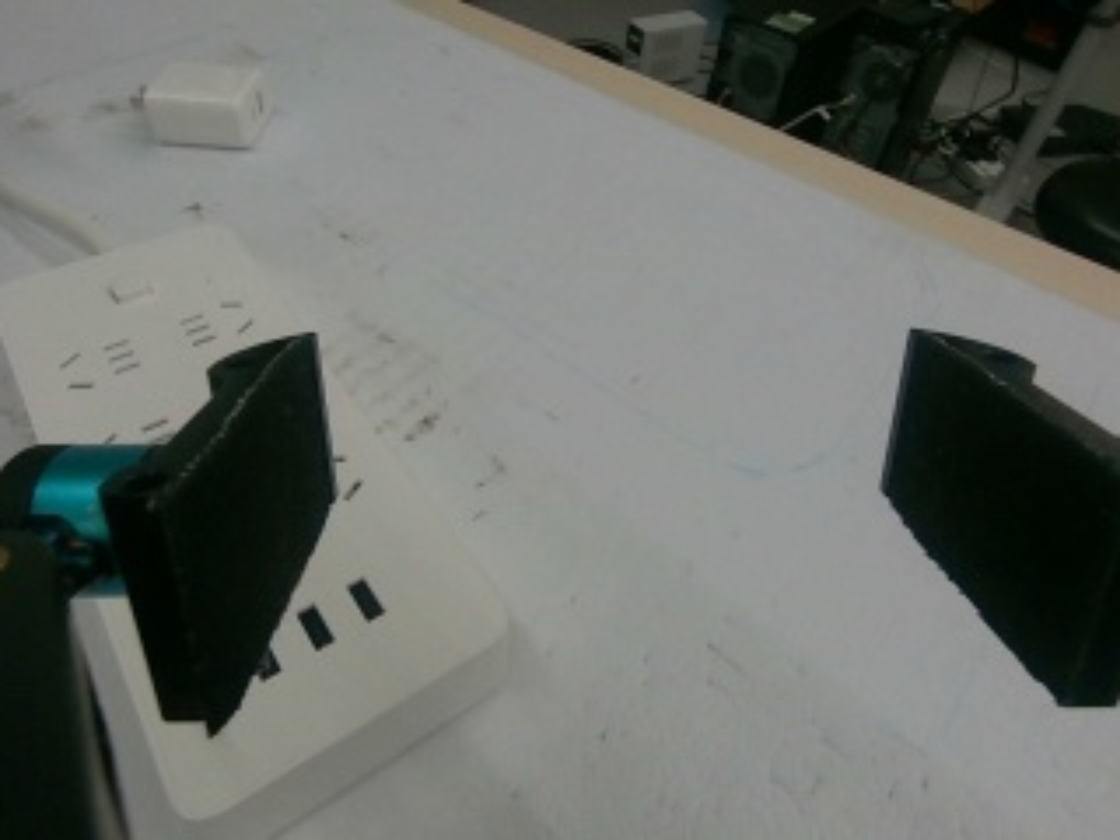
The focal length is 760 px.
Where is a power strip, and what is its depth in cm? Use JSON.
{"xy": [120, 323], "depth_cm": 26.0}
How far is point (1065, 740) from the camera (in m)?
0.214
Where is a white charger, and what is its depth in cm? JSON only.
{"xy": [208, 99], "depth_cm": 37.8}
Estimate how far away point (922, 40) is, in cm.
143.7
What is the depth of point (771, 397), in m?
0.299
